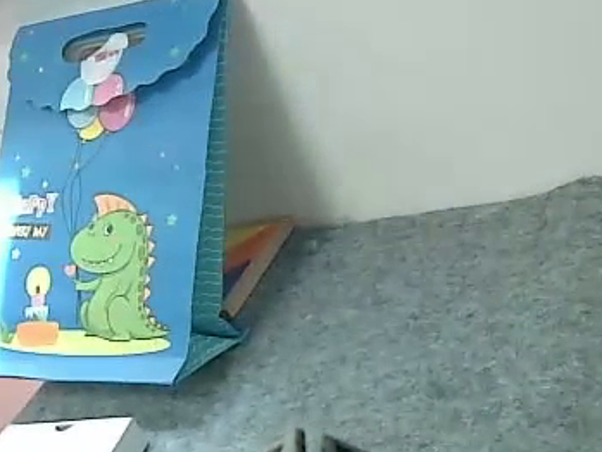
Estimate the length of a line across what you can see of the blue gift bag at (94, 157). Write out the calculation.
Real span ≈ 26.0 cm
Edges: (88, 13), (104, 380)
Span in pixels = √((104 - 88)² + (380 - 13)²) = 367 px
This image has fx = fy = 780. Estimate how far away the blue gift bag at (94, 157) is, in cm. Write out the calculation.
Distance = focal length · real span / span in pixels = 780 · 26.0 / 367 = 55.3 cm
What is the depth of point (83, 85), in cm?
53.7
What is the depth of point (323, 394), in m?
0.454
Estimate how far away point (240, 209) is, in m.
0.622
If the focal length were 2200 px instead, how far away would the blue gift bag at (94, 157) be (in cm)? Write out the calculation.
Distance = focal length · real span / span in pixels = 2200 · 26.0 / 367 = 155.9 cm
